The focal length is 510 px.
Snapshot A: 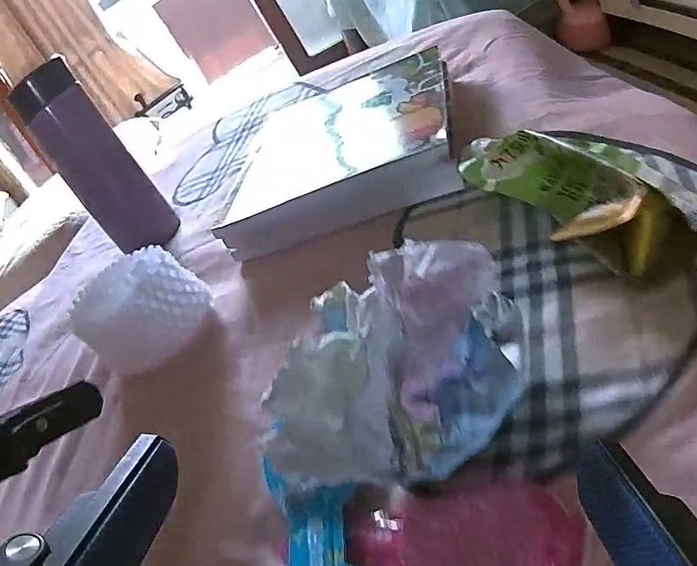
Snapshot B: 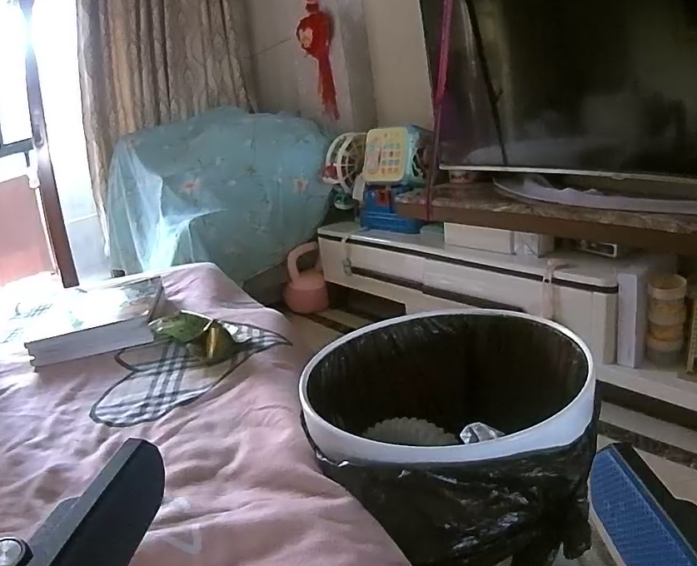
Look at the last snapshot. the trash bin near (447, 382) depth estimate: 0.429 m
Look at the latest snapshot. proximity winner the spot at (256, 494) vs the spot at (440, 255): the spot at (256, 494)
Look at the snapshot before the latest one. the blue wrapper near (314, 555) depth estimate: 0.152 m
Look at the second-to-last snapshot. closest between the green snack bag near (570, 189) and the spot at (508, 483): the spot at (508, 483)
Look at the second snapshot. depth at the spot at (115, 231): 2.247 m
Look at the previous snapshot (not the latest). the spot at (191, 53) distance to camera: 3.228 m
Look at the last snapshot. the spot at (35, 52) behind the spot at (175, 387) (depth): 1.676 m
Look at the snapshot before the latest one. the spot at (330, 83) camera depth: 0.494 m
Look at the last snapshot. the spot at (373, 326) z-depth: 0.423 m
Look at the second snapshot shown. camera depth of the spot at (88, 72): 2.148 m
